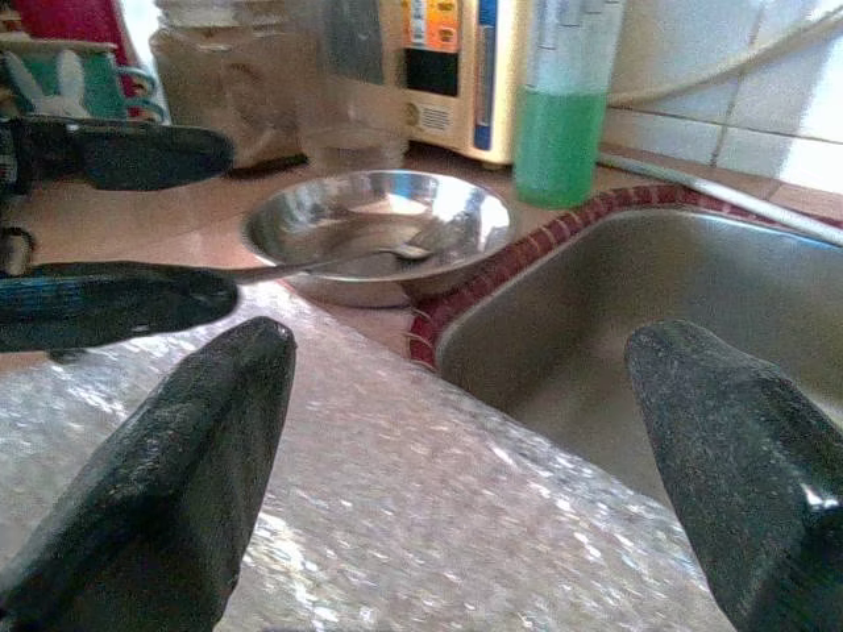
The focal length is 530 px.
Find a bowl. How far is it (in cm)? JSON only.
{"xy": [361, 213], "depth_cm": 36.9}
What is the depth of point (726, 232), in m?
0.410
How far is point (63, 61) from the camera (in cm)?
41.9
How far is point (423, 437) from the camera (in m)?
0.187
